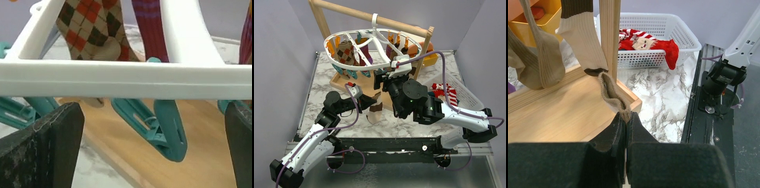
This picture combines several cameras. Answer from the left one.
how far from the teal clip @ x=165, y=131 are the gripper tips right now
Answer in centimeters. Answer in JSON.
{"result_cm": 1.5}

